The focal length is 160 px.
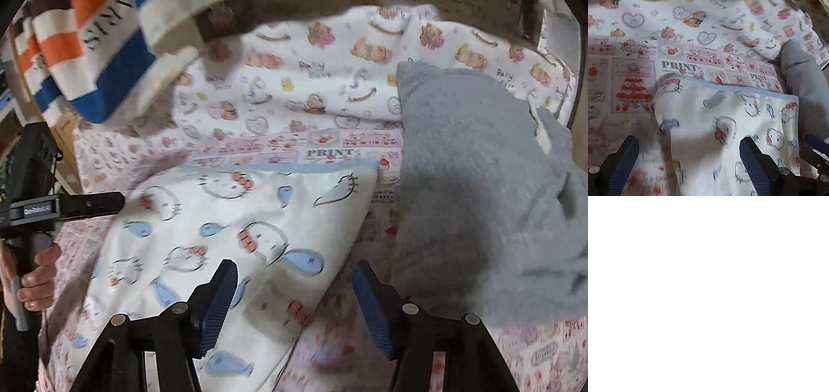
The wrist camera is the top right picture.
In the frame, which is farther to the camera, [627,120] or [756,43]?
[756,43]

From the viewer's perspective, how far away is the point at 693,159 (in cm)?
12.2

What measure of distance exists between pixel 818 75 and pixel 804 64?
4.4cm

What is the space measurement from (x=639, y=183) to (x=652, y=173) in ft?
0.055

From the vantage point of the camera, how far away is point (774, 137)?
23.6cm

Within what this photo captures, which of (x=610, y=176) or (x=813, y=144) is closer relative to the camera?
(x=610, y=176)

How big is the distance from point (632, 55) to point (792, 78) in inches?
12.82

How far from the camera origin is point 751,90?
236 mm

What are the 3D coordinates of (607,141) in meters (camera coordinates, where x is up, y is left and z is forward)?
(-0.041, 0.091, 0.119)

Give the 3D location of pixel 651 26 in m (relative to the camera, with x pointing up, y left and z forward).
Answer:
(0.110, 0.084, 0.209)

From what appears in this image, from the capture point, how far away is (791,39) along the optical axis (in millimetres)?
324

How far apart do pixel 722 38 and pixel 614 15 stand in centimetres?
19.3

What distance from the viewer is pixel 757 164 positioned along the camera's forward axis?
3.40 inches

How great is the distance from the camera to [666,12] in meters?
0.198

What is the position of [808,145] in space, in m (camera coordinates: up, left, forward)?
(-0.094, -0.207, 0.265)

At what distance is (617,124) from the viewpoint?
13.2cm

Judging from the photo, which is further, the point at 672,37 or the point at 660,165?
the point at 672,37

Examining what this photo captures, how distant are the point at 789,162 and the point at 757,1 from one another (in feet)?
0.897

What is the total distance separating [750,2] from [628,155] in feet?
0.839

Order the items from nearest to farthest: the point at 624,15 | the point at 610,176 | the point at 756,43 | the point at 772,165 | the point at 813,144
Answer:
the point at 610,176 → the point at 772,165 → the point at 624,15 → the point at 813,144 → the point at 756,43

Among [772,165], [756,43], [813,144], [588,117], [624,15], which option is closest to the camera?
[772,165]

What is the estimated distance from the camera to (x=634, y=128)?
0.458 ft

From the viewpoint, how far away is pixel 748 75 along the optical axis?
0.292 meters
